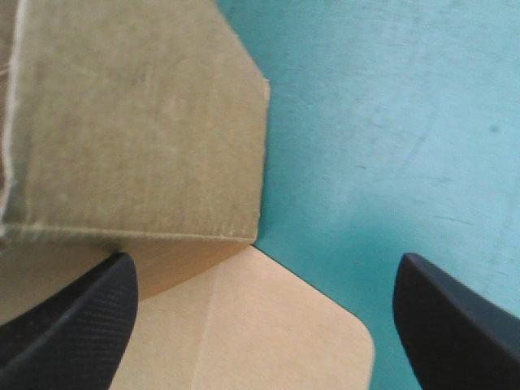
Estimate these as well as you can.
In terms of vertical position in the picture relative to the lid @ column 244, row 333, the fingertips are further up.
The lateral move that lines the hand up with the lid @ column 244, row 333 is 1.0 cm left.
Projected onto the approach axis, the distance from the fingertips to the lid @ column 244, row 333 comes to 9.4 cm.
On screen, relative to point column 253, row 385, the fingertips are higher.
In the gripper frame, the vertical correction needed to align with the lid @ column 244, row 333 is 10.4 cm down.
